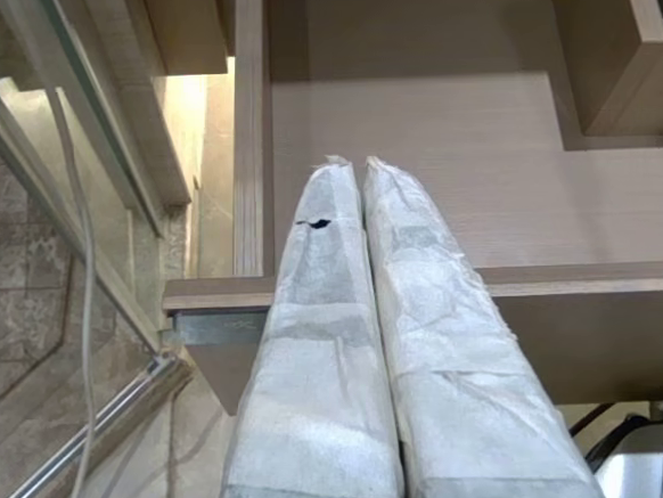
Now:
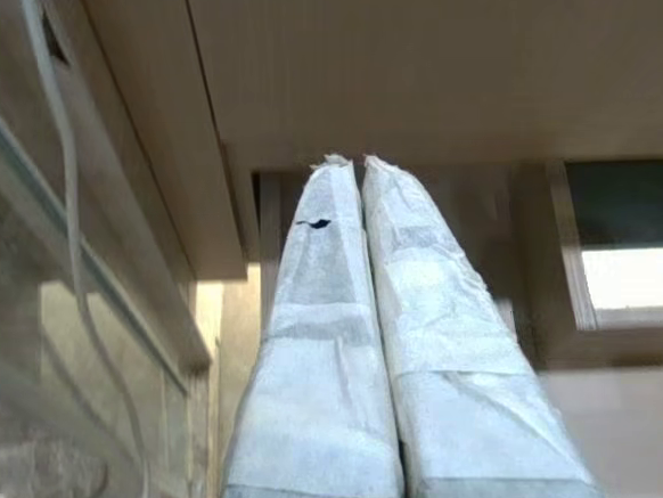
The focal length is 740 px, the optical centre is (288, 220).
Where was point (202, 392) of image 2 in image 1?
[177, 235]
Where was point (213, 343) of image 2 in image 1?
[192, 182]
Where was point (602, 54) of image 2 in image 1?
out of view
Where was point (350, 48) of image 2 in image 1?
out of view
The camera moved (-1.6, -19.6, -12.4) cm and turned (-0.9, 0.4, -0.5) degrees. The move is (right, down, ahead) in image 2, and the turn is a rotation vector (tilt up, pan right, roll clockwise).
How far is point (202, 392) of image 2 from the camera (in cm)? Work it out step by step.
Same point in image 1: (177, 235)
Lens distortion: small
Corrected for the turn = (177, 235) rotated by (0.9, -0.4, 0.5) degrees = (172, 222)
Parallax in y = 222 - 392 = -170 px
Pixels from centre = 222 - 220 = 2 px
Depth = (focal length * move down - pixels from centre * move ahead) / parallax = (740 * (-19.6) - 2 * (-12.4)) / (-170) = (-14504 - (-24.8)) / (-170) = -14479.2 / (-170) = 85.2 cm
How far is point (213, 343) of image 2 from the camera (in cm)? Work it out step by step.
Same point in image 1: (192, 182)
Lens distortion: small
Corrected for the turn = (192, 182) rotated by (0.9, -0.4, 0.5) degrees = (187, 169)
Parallax in y = 169 - 343 = -174 px
Pixels from centre = 169 - 220 = -51 px
Depth = (focal length * move down - pixels from centre * move ahead) / parallax = (740 * (-19.6) - (-51) * (-12.4)) / (-174) = (-14504 - 632.4) / (-174) = -15136.4 / (-174) = 87.0 cm
